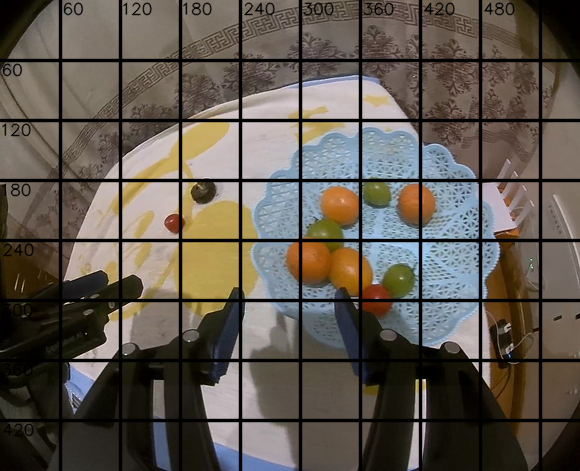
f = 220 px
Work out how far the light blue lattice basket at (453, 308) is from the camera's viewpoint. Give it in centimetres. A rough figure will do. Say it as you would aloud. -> Twelve centimetres
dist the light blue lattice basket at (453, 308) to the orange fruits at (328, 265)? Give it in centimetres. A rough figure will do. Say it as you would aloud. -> Eleven centimetres
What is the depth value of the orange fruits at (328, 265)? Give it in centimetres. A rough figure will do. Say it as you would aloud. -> Seventeen centimetres
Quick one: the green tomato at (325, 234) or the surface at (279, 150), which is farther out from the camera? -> The surface at (279, 150)
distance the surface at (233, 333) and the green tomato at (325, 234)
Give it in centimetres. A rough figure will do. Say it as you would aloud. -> Twelve centimetres
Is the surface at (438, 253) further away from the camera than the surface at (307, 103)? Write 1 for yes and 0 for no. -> 0
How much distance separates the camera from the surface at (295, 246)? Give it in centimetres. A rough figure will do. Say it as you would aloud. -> Seventeen centimetres
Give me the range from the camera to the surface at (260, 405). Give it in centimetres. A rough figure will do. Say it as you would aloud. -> Sixteen centimetres
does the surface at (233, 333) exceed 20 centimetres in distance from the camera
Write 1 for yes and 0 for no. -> 0
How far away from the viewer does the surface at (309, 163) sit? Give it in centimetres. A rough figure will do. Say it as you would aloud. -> Twenty-two centimetres
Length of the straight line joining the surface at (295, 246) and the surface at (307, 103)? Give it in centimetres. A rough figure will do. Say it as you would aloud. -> Twenty-nine centimetres
